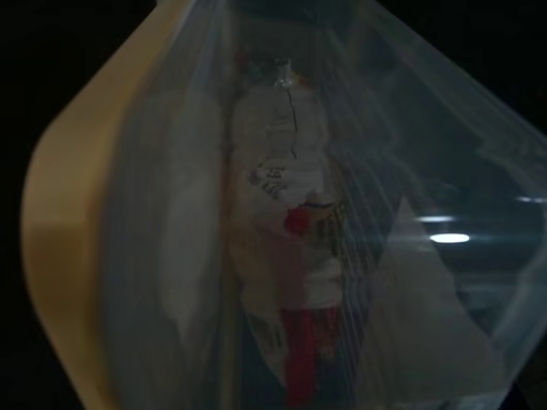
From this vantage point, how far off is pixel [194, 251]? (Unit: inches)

3.7 inches

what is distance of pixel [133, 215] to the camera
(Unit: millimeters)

60 millimeters

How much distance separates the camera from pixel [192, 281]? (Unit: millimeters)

90 millimeters

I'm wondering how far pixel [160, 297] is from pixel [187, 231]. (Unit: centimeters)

2.1 centimeters

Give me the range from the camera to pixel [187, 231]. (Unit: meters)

0.090 meters

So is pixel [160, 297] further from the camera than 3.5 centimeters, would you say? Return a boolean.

true

